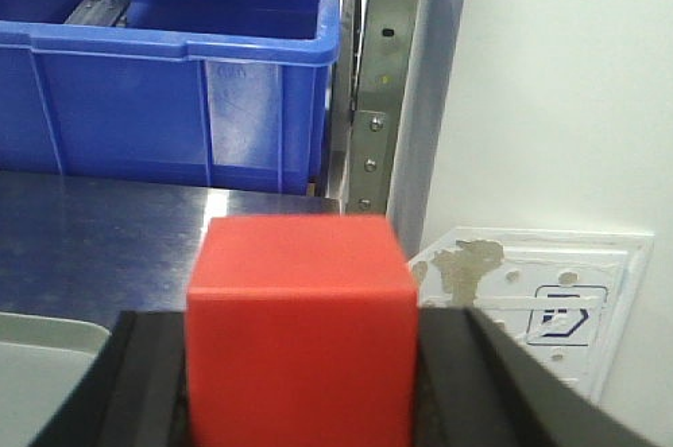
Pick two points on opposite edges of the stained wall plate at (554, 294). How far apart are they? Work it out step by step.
Actual size ~ 29.4 cm
Edge pixels: (423, 249), (626, 319)
Size in the image = sqrt((626 - 423)**2 + (319 - 249)**2) = 215 px
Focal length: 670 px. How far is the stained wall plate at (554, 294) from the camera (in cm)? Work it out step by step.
Depth = focal length * actual size / size in the image = 670 * 29.4 / 215 = 91.6 cm
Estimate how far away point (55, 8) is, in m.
0.77
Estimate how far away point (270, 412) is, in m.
0.10
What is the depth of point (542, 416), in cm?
7.8
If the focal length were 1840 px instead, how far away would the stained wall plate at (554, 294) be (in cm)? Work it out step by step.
Depth = focal length * actual size / size in the image = 1840 * 29.4 / 215 = 251.6 cm
